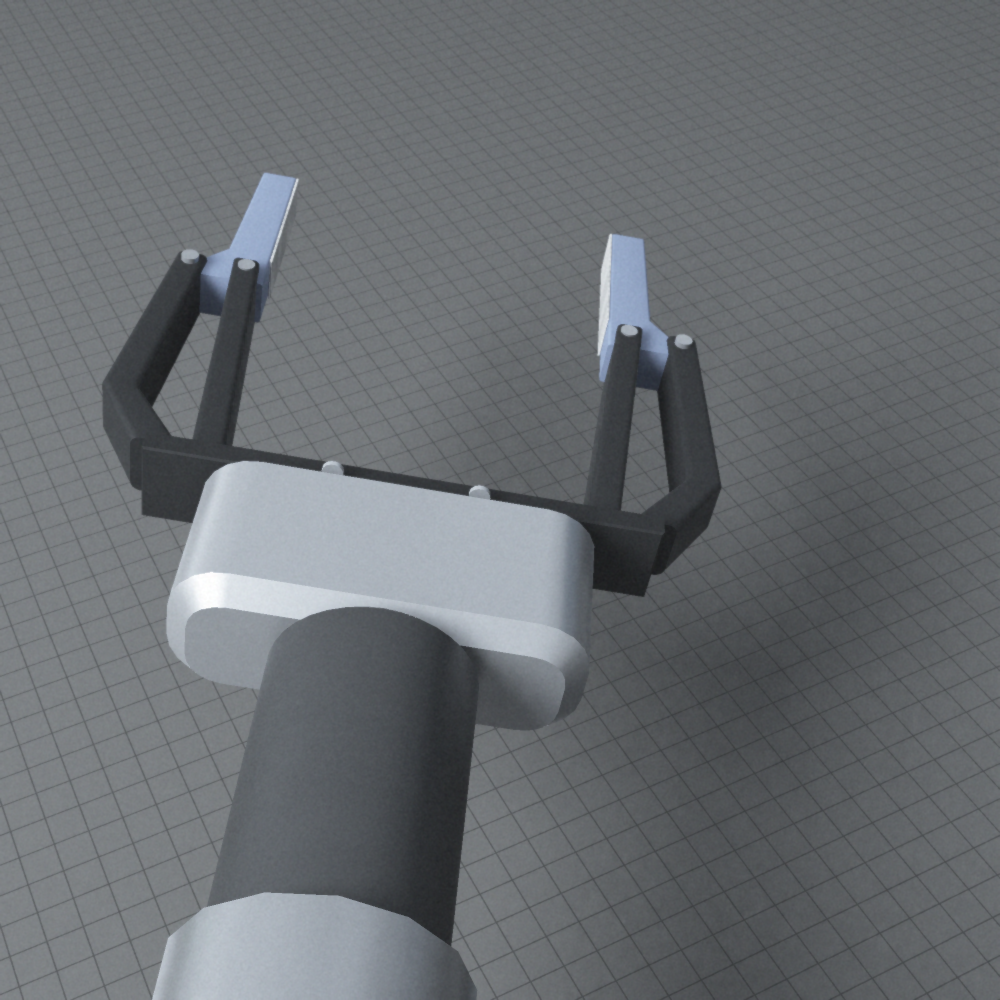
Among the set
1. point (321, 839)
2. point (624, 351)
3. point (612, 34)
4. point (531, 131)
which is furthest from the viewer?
point (612, 34)

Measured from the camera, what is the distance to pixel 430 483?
362 mm

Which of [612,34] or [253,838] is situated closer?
[253,838]

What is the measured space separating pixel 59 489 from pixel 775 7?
1.506ft

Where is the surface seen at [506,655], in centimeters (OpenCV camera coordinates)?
(0.1, 3.2, 32.7)

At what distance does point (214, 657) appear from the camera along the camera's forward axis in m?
0.33

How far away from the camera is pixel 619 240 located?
1.504 ft

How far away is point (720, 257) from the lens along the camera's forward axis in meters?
0.62

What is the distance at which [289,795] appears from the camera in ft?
0.93

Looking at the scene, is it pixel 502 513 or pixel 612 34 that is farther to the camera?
pixel 612 34

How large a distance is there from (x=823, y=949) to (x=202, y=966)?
193mm

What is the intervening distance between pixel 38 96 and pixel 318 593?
1.591 feet

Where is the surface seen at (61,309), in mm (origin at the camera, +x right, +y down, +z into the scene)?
(-168, -73, 600)

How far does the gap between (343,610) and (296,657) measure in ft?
0.04

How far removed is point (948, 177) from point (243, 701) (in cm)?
39.1

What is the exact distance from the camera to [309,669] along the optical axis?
1.003ft

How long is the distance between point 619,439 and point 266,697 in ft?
0.40

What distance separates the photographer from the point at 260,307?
421 mm

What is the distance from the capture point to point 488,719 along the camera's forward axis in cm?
34.1

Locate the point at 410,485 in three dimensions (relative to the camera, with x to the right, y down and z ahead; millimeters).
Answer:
(-21, -3, 361)

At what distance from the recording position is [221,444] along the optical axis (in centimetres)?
36.1

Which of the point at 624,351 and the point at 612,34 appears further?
the point at 612,34

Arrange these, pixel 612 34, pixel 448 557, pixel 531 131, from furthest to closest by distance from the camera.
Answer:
1. pixel 612 34
2. pixel 531 131
3. pixel 448 557
